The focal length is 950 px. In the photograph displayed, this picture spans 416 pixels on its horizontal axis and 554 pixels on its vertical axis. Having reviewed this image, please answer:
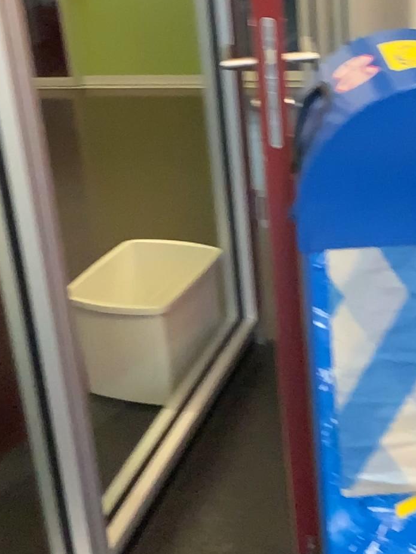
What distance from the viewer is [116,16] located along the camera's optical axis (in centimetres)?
229

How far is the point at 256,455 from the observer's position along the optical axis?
2.37 metres

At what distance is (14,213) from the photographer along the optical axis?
5.24ft

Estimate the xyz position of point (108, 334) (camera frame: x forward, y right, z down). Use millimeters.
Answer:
(2520, -261, 149)

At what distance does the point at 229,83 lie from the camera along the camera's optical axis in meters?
2.51

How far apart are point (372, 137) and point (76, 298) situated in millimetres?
1350

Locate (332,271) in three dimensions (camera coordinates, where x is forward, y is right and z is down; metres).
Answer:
(1.37, 0.18, -0.01)

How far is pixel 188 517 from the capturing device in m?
2.18

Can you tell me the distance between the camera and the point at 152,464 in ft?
7.13

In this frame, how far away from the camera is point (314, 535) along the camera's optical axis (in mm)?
1774

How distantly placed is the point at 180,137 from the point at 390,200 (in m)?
1.31

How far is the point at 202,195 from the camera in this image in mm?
2666

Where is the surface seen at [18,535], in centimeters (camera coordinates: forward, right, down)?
(221, -43, 58)

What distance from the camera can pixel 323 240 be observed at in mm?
1349
